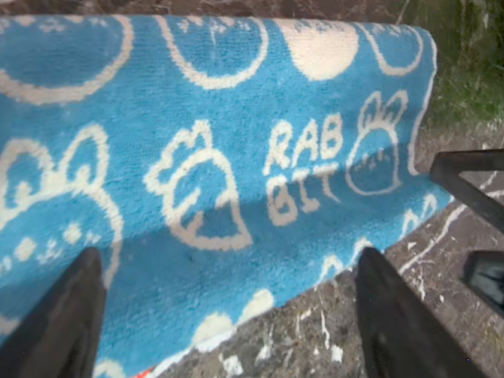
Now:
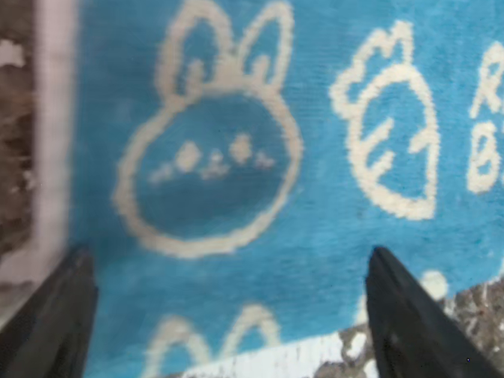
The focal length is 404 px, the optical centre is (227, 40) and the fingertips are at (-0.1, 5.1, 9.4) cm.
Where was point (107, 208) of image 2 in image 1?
out of view
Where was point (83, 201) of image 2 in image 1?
out of view
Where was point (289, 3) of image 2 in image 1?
[100, 125]
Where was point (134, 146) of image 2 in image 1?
out of view
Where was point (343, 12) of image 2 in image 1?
[149, 123]
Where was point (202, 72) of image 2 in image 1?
[29, 188]
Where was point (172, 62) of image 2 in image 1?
[1, 187]
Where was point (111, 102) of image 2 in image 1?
out of view
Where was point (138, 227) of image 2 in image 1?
out of view
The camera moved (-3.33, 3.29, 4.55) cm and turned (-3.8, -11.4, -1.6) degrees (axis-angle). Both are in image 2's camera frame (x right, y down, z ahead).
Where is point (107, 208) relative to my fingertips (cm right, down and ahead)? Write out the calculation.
Match in image 1: out of view, so can't triangulate
Estimated depth ≈ 10.2 cm
Right of the camera ≈ -3.0 cm
Down from the camera ≈ 4.0 cm
From the fingertips = (right, down, depth) - fingertips = (-3.0, 4.0, 10.2) - (-0.1, 5.1, 9.4) = (-2.9, -1.1, 0.8) cm
Between the fingers? maybe
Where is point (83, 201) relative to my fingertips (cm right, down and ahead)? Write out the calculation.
Match in image 1: out of view, so can't triangulate
Estimated depth ≈ 10.1 cm
Right of the camera ≈ -3.6 cm
Down from the camera ≈ 3.8 cm
From the fingertips = (right, down, depth) - fingertips = (-3.6, 3.8, 10.1) - (-0.1, 5.1, 9.4) = (-3.5, -1.3, 0.7) cm
Between the fingers? maybe
